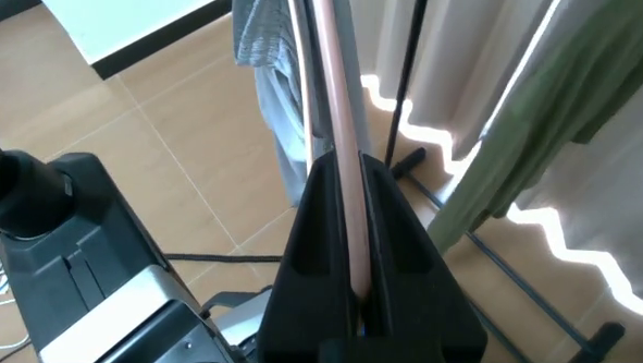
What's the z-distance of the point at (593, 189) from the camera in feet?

2.7 feet

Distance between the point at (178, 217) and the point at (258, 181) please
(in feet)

1.0 feet

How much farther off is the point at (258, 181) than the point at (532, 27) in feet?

1.8 feet

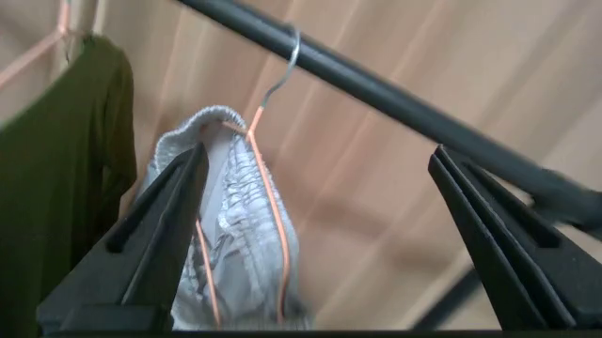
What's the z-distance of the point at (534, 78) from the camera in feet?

1.3 feet

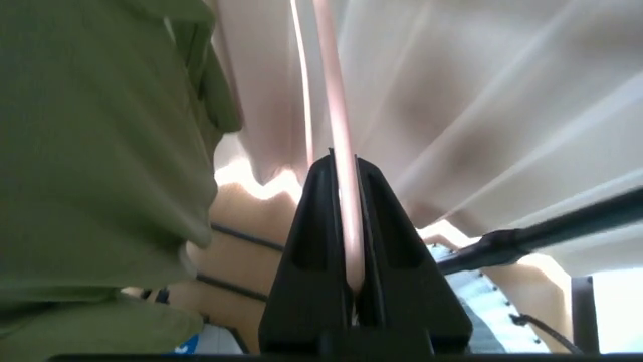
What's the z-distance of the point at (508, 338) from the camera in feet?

2.2 feet

